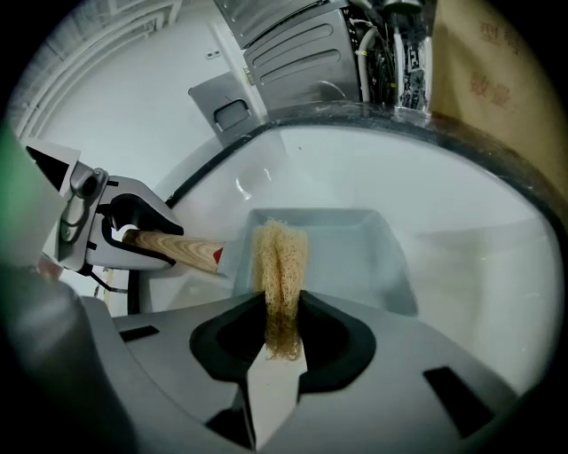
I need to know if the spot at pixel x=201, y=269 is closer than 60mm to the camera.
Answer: No.
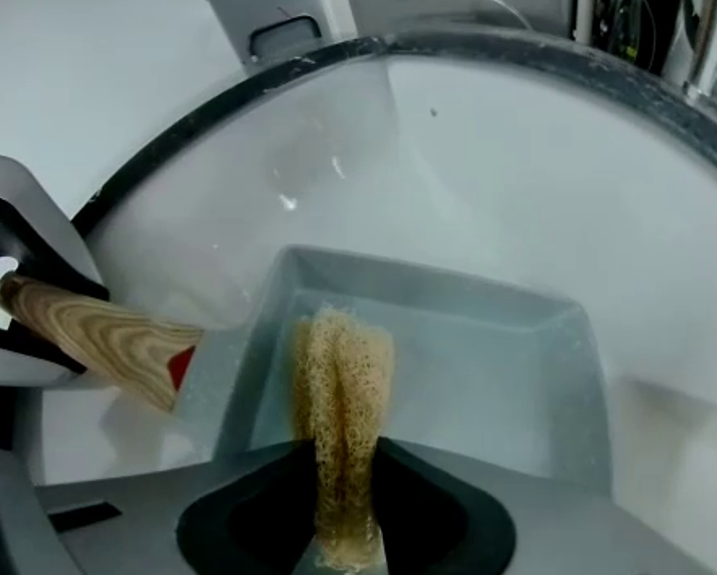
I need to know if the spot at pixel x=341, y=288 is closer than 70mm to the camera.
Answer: No.
